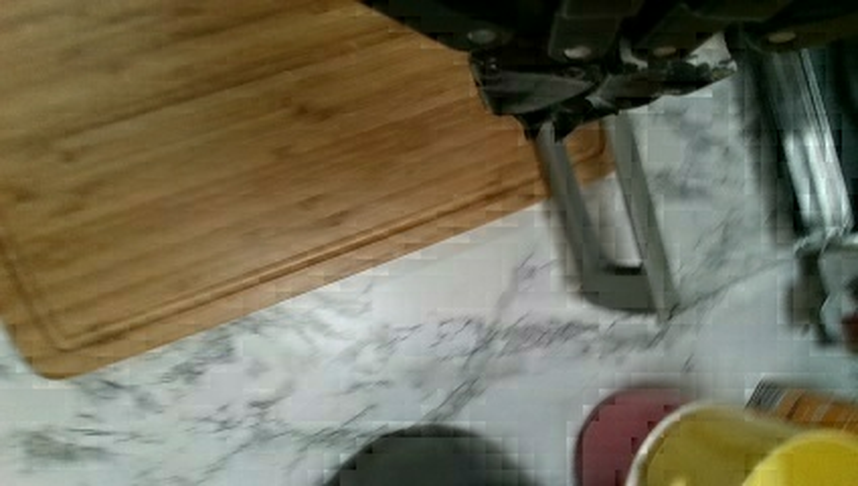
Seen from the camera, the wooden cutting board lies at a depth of 38.3 cm.
